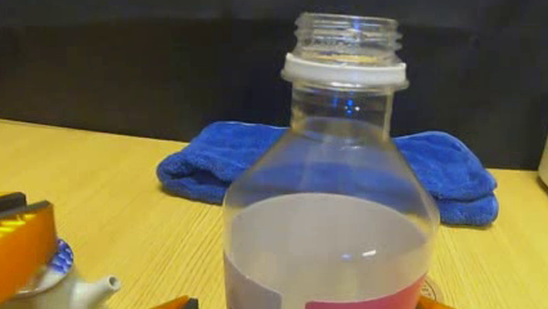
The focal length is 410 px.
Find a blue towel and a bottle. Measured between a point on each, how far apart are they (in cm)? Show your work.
Blue towel: pixel (198, 171), depth: about 37.5 cm
Bottle: pixel (329, 210), depth: about 8.4 cm
Offset in the image plane: about 10.2 cm
Depth offset = 37.5 - 8.4 = 29.1 cm
Total distance = sqrt(offset in the image plane^2 + depth offset^2) = sqrt(10.2^2 + 29.1^2) = 30.8 cm
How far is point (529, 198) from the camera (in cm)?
39.9
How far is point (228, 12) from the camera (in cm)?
44.9
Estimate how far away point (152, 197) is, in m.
0.371
